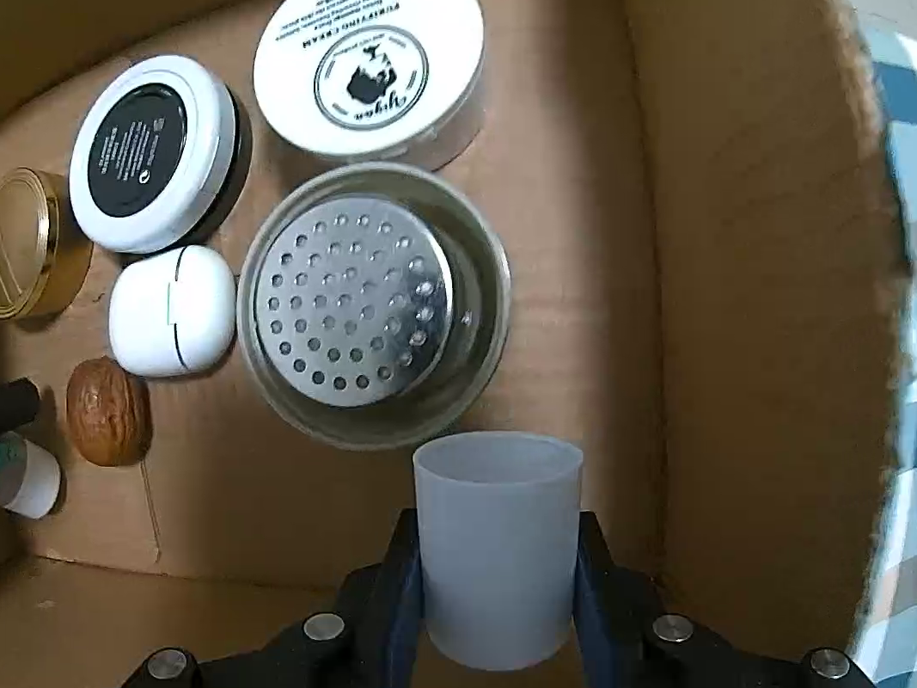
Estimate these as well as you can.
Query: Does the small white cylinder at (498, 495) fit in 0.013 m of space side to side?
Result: no
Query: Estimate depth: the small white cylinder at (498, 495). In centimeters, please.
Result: Relative to the camera, the small white cylinder at (498, 495) sits at a depth of 8.9 cm.
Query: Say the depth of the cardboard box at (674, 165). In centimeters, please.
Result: The z-distance from the camera to the cardboard box at (674, 165) is 13.0 cm.
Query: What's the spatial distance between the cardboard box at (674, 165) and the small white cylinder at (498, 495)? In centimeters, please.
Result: The 3D distance between the cardboard box at (674, 165) and the small white cylinder at (498, 495) comes to 10.1 cm.
